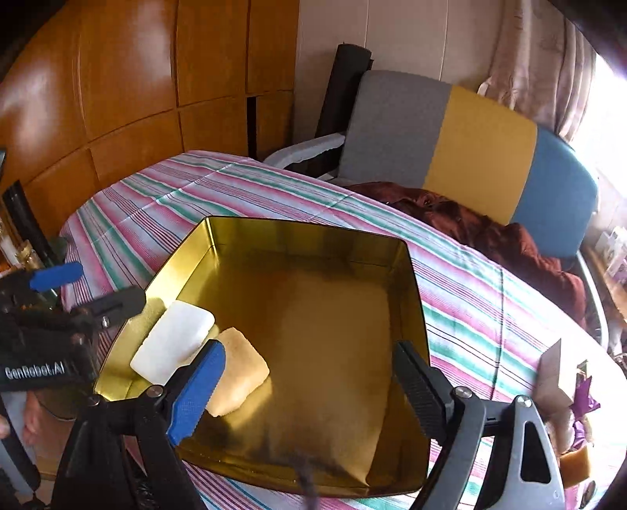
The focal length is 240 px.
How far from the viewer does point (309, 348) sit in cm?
24.0

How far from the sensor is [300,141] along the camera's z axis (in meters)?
1.350

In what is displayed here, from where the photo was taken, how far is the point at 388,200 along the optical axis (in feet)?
2.001

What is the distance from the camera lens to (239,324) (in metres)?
0.255

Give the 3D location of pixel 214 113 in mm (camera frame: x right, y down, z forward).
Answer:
(-411, -713, 841)

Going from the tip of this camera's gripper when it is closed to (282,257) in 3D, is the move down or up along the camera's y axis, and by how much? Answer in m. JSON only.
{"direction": "up", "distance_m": 0.060}

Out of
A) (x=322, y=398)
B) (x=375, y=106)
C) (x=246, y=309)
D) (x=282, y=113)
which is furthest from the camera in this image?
(x=282, y=113)

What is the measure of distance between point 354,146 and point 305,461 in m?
1.050

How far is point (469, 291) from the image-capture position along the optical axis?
1.008 feet

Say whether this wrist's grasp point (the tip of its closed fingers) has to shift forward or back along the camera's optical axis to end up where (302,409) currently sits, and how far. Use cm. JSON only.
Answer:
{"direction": "forward", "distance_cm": 6.6}

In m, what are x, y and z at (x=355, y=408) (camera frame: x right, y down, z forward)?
(0.045, 0.126, 0.197)

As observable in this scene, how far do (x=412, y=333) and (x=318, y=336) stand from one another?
9.8 cm

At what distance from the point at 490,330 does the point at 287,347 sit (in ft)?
0.909

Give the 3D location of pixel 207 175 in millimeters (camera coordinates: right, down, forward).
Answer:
(-254, -250, 542)

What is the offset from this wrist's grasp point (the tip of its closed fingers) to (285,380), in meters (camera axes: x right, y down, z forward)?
(-0.022, 0.066, 0.085)

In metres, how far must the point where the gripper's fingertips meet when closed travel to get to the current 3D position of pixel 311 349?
0.118

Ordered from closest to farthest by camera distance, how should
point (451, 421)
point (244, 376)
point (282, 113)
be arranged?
point (451, 421) → point (244, 376) → point (282, 113)

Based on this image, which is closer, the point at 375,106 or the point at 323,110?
the point at 375,106

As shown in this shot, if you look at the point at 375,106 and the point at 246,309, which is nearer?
the point at 246,309

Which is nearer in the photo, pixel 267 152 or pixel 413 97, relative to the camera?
pixel 413 97

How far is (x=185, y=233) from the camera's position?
0.371m

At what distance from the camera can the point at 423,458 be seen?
12.1 cm

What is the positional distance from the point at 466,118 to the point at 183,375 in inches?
40.45

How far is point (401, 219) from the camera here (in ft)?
1.394

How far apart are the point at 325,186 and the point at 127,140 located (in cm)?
74.4

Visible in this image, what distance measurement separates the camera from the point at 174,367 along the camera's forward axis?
7.39 inches

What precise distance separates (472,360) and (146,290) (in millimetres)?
379
